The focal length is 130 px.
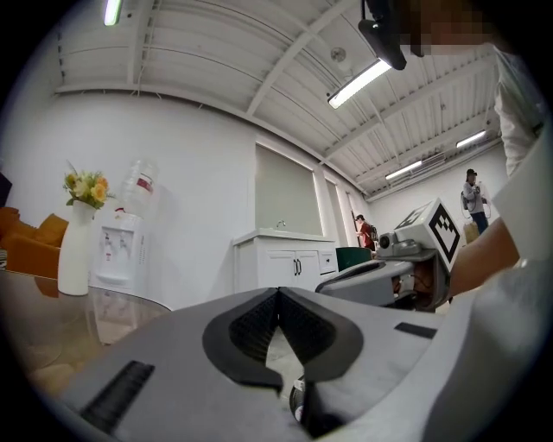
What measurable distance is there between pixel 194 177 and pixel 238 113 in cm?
133.9

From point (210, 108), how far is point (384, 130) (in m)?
3.48

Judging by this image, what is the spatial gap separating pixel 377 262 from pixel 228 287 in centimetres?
124.3

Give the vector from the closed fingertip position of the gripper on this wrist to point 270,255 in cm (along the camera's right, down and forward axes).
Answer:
(-5.5, 19.0, 78.6)

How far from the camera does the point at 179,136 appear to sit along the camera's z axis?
1189 millimetres

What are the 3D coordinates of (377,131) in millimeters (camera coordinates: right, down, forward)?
(2167, -1960, 2098)

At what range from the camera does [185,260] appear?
95.5 cm

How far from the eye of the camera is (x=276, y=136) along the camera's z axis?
2.30 metres

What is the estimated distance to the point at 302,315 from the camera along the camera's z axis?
7.1cm

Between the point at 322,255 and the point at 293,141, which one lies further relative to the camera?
the point at 293,141

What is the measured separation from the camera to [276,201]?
1924 millimetres

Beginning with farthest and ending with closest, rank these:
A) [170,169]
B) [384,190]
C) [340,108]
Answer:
[384,190]
[340,108]
[170,169]

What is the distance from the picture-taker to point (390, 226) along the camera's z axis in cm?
369.1

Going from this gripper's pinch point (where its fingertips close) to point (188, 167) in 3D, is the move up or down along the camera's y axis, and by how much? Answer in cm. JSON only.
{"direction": "up", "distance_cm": 64.0}

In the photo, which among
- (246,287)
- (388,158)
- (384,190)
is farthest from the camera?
(384,190)

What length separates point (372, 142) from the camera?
2409 mm

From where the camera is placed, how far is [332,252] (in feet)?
4.43

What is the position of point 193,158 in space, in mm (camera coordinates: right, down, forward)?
(-945, -713, 1246)

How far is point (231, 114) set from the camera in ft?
5.90

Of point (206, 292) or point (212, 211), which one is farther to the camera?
point (212, 211)

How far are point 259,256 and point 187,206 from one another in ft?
2.83

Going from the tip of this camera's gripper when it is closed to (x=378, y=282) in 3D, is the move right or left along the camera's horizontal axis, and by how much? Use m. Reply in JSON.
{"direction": "right", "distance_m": 0.083}

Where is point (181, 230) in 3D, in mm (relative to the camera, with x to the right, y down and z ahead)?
(-854, 78, 1002)

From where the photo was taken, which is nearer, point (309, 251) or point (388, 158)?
point (309, 251)

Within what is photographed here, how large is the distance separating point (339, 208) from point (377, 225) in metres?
2.22

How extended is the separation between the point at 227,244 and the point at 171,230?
1.745 ft

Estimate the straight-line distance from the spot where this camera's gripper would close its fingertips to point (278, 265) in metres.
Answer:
0.84
